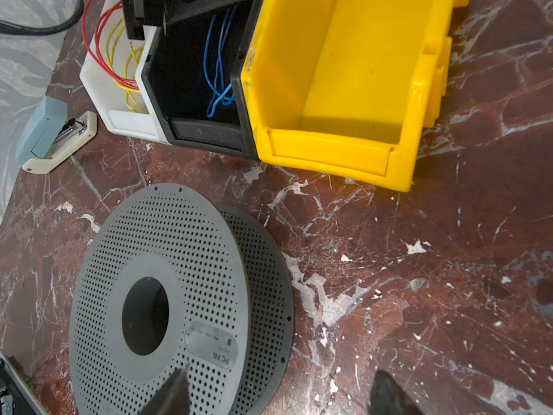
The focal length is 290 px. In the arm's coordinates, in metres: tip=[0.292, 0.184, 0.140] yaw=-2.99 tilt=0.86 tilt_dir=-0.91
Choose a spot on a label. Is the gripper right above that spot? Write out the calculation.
Label: at (210, 342)
Spot straight below the gripper: (365, 336)
Gap right in the image ≈ -0.083 m
Gap up in the image ≈ 0.000 m
Image right, in the arm's axes = (cos(yaw), sin(yaw)) = (cos(-2.99), sin(-2.99)) = (-0.989, -0.151)
Image up, in the arm's axes = (-sin(yaw), cos(yaw)) = (0.151, -0.989)
Move = gap right × image right + gap up × image up = -0.083 × (-0.989, -0.151) + 0.000 × (0.151, -0.989) = (0.082, 0.013) m
Target = tip + move = (0.292, 0.184) + (0.082, 0.013) = (0.374, 0.197) m
Distance to move = √(0.082² + 0.013²) = 0.083 m
Lined up (within 0.02 m)? 0.083 ≥ 0.02, so no
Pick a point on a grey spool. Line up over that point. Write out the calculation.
Grey spool: at (164, 253)
Spot straight below the gripper: (365, 336)
Gap right in the image ≈ -0.133 m
Gap up in the image ≈ 0.057 m
Image right, in the arm's axes = (cos(yaw), sin(yaw)) = (cos(-2.99), sin(-2.99)) = (-0.989, -0.151)
Image up, in the arm's axes = (-sin(yaw), cos(yaw)) = (0.151, -0.989)
Move = gap right × image right + gap up × image up = -0.133 × (-0.989, -0.151) + 0.057 × (0.151, -0.989) = (0.140, -0.036) m
Target = tip + move = (0.292, 0.184) + (0.140, -0.036) = (0.432, 0.148) m
Distance to move = √(0.140² + (-0.036)²) = 0.145 m
Lined up to begin with (within 0.02 m)? 0.145 ≥ 0.02, so no
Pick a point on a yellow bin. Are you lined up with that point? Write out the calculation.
Yellow bin: at (347, 62)
Spot straight below the gripper: (365, 336)
Gap right in the image ≈ 0.004 m
Gap up in the image ≈ 0.211 m
Image right, in the arm's axes = (cos(yaw), sin(yaw)) = (cos(-2.99), sin(-2.99)) = (-0.989, -0.151)
Image up, in the arm's axes = (-sin(yaw), cos(yaw)) = (0.151, -0.989)
Move = gap right × image right + gap up × image up = 0.004 × (-0.989, -0.151) + 0.211 × (0.151, -0.989) = (0.028, -0.209) m
Target = tip + move = (0.292, 0.184) + (0.028, -0.209) = (0.320, -0.025) m
Distance to move = √(0.028² + (-0.209)²) = 0.211 m
Lined up (within 0.02 m)? 0.211 ≥ 0.02, so no
